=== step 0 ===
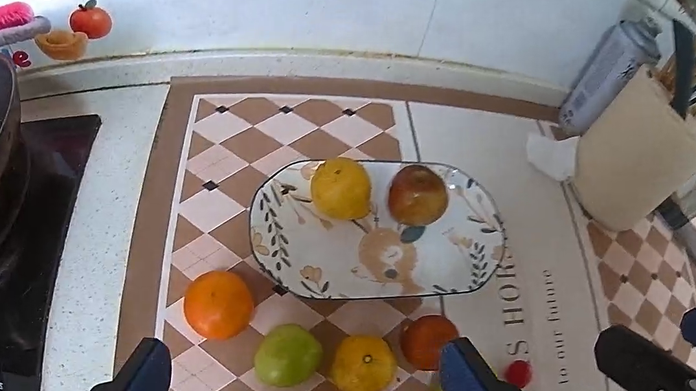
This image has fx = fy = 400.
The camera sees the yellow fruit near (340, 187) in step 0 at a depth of 37.0 cm.
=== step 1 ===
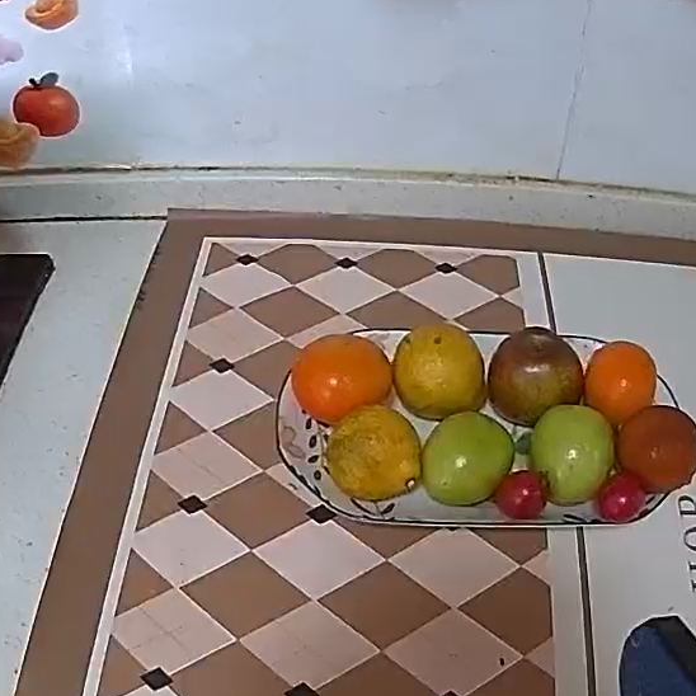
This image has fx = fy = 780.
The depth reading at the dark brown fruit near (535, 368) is 47.1 cm.
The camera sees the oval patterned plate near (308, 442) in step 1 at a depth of 49.5 cm.
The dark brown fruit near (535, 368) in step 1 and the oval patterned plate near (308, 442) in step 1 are 15.1 cm apart.
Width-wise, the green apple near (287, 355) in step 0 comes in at 5.9 cm.
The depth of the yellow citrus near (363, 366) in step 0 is 30.5 cm.
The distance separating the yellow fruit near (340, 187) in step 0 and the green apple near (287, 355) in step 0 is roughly 16.0 cm.
